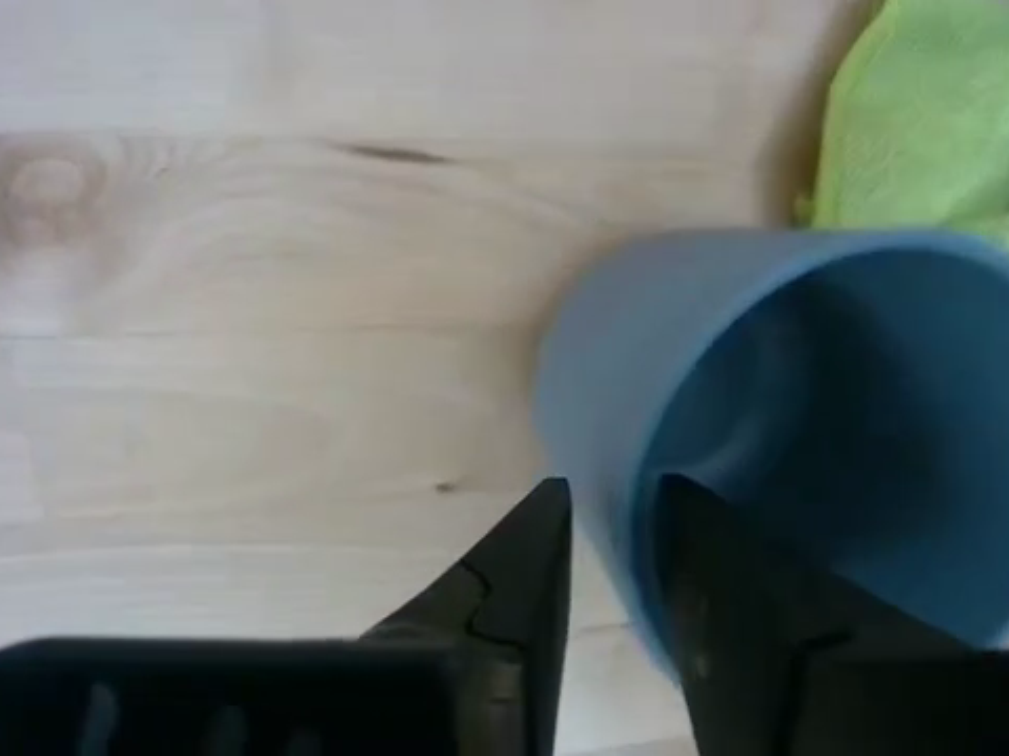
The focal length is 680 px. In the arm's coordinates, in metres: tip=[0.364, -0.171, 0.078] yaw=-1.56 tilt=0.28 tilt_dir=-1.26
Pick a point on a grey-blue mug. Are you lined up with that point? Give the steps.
Grey-blue mug: pixel (843, 370)
Where the gripper would land: (492, 380)
Error right in the image ≈ 0.076 m
Error up in the image ≈ 0.008 m
Image right, in the arm's axes = (cos(yaw), sin(yaw)) = (cos(-1.56), sin(-1.56)) = (0.011, -1.000)
Image up, in the arm's axes = (-sin(yaw), cos(yaw)) = (1.000, 0.011)
Move = error right * image right + error up * image up = 0.076 * (0.011, -1.000) + 0.008 * (1.000, 0.011) = (0.009, -0.076) m
Target = tip + move = (0.364, -0.171) + (0.009, -0.076) = (0.373, -0.247) m
Length of the move = sqrt(0.009^2 + (-0.076)^2) = 0.077 m
Lined up (within 0.02 m)? 0.077 >= 0.02, so no
